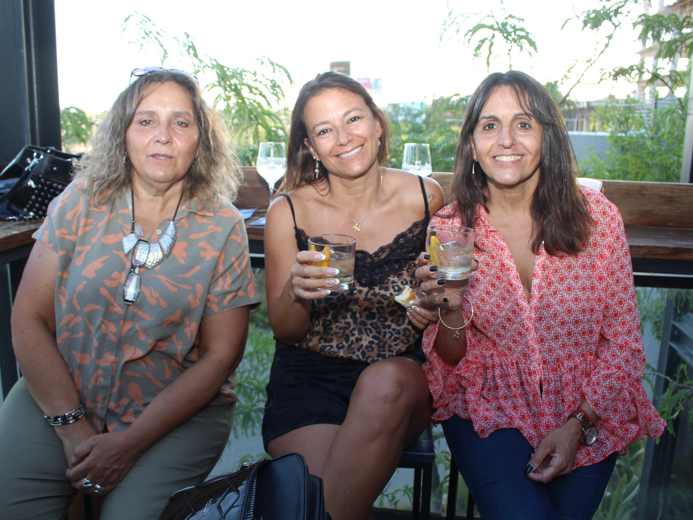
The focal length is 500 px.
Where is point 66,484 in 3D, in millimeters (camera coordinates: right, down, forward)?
(-912, 729, 1601)

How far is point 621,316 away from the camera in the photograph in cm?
167

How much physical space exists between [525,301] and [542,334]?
130mm

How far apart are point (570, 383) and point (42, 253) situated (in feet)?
6.03

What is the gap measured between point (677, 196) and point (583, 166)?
1.85 feet

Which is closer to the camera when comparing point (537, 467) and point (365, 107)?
point (537, 467)

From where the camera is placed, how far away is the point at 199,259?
5.74ft

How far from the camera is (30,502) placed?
1.50 meters

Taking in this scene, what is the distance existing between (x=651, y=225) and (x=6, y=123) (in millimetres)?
3639

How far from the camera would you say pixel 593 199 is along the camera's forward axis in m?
1.77

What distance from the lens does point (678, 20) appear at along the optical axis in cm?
279

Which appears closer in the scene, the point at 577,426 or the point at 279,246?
the point at 577,426

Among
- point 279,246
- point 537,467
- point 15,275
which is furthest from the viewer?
point 15,275

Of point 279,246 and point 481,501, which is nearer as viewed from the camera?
point 481,501

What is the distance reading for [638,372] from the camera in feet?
5.42

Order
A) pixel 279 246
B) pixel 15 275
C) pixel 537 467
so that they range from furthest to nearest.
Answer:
pixel 15 275
pixel 279 246
pixel 537 467

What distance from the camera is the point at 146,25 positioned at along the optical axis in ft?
9.83

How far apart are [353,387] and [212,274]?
653mm

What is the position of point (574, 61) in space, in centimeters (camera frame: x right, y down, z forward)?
(132, -115, 289)

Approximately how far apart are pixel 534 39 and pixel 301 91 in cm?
160

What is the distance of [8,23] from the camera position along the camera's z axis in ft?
9.03

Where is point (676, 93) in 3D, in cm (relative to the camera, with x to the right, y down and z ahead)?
(197, -99, 298)

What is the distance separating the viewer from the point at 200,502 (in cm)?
115
